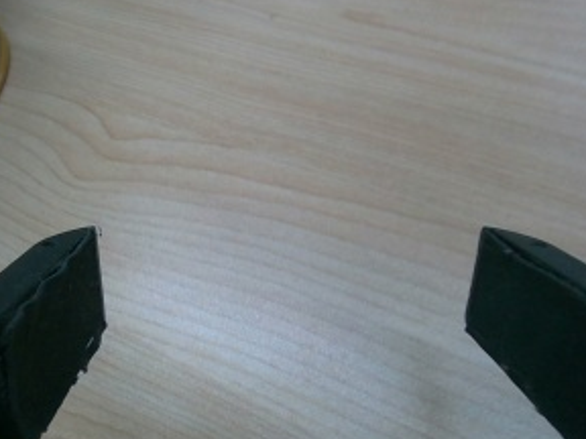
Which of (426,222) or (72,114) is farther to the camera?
(72,114)

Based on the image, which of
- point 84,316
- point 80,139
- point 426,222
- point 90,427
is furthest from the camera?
point 80,139

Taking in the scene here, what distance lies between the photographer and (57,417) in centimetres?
14.5

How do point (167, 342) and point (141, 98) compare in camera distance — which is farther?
point (141, 98)

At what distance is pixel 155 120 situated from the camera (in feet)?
0.672

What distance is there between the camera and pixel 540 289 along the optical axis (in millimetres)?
79

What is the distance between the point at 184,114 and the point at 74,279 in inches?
5.62

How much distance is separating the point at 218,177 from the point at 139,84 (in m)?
0.076

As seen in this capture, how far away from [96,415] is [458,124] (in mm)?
176

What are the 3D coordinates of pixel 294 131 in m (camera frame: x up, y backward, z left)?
(0.039, -0.194, 0.000)

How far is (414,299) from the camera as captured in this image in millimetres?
156

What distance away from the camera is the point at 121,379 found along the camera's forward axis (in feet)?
0.492

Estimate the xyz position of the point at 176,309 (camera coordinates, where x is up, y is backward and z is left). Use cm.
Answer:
(-3.4, -16.1, 4.3)

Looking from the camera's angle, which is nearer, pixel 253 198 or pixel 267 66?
pixel 253 198

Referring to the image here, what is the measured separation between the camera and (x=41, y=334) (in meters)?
0.066

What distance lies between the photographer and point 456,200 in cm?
17.2

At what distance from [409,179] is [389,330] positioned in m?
0.060

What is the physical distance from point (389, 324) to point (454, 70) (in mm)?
118

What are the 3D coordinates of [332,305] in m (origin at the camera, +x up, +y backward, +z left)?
(-0.030, -0.157, -0.013)

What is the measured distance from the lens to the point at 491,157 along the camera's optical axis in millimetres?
179

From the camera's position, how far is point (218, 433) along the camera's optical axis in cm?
14.0

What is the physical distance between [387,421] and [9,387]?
0.369 feet

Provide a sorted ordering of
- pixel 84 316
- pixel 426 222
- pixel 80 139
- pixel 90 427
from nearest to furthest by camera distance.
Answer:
pixel 84 316 < pixel 90 427 < pixel 426 222 < pixel 80 139
